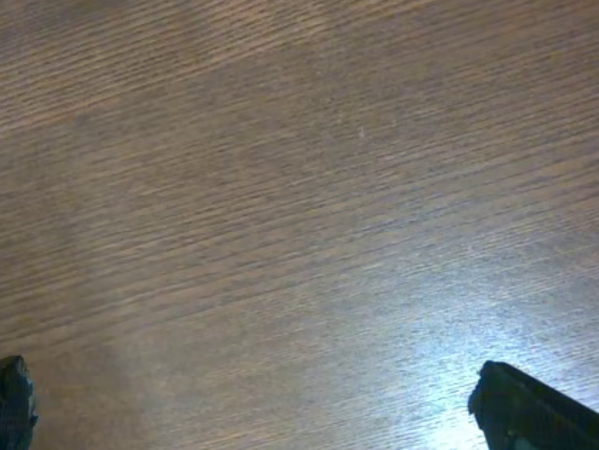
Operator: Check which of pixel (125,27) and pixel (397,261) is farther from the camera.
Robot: pixel (397,261)
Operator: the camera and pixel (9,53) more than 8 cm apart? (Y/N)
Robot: Y.
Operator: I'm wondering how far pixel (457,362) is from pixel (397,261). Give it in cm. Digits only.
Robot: 5.9
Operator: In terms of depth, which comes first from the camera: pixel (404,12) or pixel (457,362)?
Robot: pixel (404,12)
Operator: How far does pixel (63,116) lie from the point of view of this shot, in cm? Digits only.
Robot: 19.2
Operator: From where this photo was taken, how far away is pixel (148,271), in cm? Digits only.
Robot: 20.8
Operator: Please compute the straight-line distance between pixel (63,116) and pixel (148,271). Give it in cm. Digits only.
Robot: 7.9
